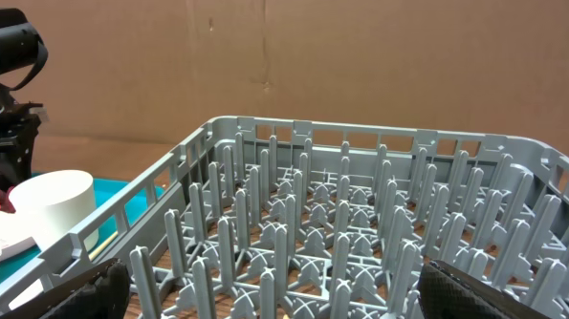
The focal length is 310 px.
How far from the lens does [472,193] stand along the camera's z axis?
0.382 metres

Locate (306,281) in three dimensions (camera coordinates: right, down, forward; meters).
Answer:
(0.022, 0.122, 0.310)

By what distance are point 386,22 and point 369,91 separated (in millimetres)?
113

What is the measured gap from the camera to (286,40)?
1.797ft

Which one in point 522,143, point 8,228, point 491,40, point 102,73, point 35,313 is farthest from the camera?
point 102,73

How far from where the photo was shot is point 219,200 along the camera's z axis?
1.296 feet

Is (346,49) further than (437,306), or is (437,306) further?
(346,49)

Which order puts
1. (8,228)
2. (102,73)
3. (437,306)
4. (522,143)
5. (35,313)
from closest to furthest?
(35,313) → (437,306) → (8,228) → (522,143) → (102,73)

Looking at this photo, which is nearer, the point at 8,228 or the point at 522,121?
the point at 8,228

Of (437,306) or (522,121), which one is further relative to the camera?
(522,121)

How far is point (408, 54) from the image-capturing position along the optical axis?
0.524 metres

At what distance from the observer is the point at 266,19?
0.539 m

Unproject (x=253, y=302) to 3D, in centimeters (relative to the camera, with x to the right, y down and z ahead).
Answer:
(-2.9, 13.3, 28.5)

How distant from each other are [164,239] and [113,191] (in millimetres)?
187

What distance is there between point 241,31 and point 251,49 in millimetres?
36

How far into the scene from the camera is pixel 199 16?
21.91 inches

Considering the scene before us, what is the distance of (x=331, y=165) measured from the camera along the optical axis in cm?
50.8

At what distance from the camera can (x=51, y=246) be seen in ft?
0.677

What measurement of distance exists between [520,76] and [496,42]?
70mm

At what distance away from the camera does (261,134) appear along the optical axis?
52.6 centimetres

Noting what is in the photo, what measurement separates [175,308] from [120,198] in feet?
0.372

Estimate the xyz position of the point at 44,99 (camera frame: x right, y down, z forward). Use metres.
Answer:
(-0.548, -0.136, 0.684)

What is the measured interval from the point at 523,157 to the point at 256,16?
461 mm
